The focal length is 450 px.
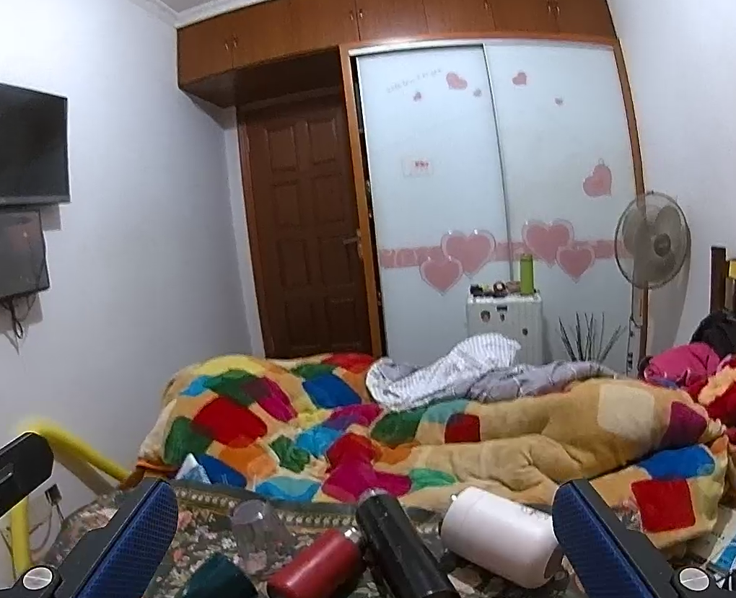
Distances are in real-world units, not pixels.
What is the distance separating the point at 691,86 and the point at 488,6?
1172 mm

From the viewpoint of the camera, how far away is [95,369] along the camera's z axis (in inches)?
61.25

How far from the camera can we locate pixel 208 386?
3.485ft

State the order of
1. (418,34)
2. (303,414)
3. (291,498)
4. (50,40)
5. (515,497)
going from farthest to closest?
1. (418,34)
2. (50,40)
3. (303,414)
4. (291,498)
5. (515,497)

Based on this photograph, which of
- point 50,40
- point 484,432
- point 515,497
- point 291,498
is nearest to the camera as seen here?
point 515,497

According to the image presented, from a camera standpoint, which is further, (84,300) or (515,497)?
(84,300)

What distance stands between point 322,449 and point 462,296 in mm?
1522

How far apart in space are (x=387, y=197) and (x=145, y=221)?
124.7 centimetres

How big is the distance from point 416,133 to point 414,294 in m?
0.86

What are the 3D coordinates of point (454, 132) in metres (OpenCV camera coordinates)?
(0.448, -0.884, 2.207)

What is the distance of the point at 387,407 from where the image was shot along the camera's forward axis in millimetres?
1129

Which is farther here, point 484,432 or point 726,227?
point 726,227

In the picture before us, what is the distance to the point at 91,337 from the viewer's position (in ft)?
5.10

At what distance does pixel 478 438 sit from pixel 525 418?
11.7cm

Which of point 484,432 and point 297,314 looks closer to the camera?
point 484,432

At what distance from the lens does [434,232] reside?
7.569ft

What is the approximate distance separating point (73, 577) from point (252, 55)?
2.69m

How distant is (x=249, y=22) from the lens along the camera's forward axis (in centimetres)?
220.4

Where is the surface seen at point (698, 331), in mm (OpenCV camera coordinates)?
(1185, 72, 1278)

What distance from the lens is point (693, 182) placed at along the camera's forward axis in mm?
1536

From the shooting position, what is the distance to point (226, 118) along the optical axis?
2949 mm

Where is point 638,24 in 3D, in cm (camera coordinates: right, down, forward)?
(134.8, -144.6, 163.3)

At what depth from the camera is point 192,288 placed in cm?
243.3
